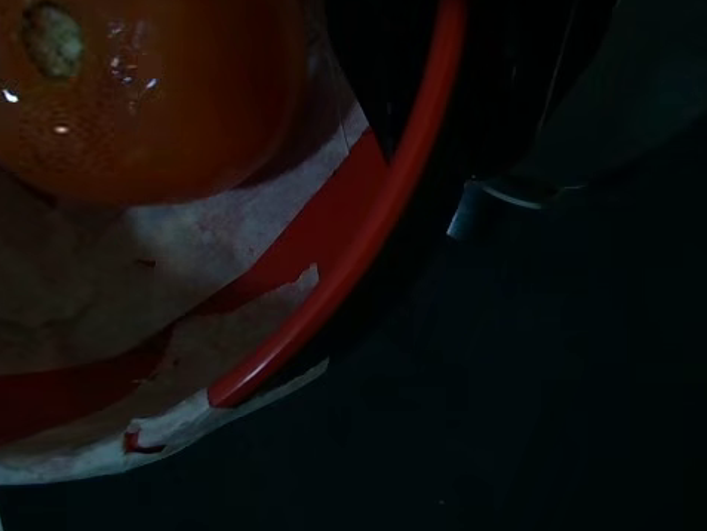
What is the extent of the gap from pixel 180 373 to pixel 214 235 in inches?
1.50

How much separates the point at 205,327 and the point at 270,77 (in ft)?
0.179

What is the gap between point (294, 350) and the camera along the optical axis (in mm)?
70

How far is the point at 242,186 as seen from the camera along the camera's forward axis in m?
0.135

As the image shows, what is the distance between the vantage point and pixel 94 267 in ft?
0.468

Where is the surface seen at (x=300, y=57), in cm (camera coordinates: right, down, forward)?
(-1.1, -4.2, 11.7)

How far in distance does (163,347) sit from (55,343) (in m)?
0.024

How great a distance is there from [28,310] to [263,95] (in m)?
0.073

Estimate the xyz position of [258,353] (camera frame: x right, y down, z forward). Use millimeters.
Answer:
(-11, 11, 72)

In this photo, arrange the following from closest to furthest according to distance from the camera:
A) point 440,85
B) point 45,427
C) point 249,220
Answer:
point 440,85 → point 45,427 → point 249,220

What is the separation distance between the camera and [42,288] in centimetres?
13.8

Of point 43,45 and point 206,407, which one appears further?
point 43,45

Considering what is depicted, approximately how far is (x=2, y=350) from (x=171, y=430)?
63 millimetres

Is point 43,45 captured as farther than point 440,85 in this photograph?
Yes

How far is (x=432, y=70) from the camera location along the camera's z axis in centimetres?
6.0

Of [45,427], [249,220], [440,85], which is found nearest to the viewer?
[440,85]

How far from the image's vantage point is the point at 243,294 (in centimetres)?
13.1

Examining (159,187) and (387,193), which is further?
(159,187)

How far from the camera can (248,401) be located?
0.077m

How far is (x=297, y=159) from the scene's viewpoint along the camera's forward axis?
0.427 ft

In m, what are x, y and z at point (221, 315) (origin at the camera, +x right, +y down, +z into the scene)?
(-0.029, 0.011, 0.129)

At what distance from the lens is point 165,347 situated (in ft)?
0.422

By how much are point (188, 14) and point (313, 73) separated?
3.0cm
